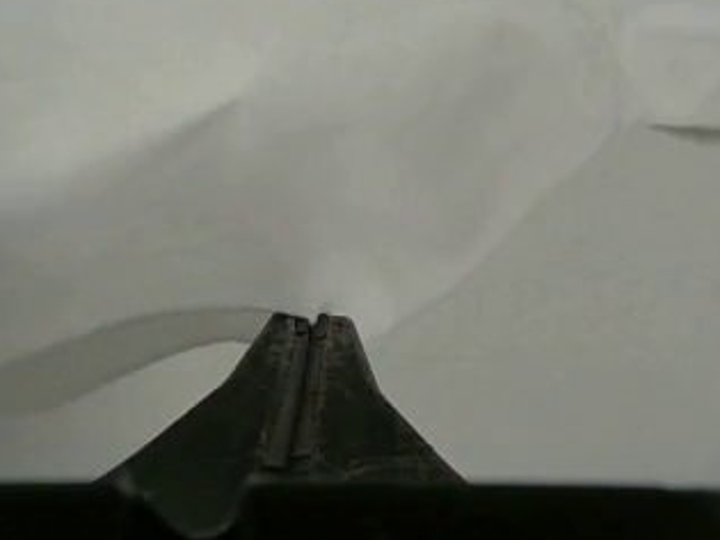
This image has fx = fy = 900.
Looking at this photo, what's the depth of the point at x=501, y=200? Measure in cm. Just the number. 27.3
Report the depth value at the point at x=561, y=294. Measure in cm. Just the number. 30.9
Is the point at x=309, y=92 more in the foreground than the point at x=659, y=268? Yes
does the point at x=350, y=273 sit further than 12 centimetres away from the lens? Yes
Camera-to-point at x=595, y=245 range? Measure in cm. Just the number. 30.8
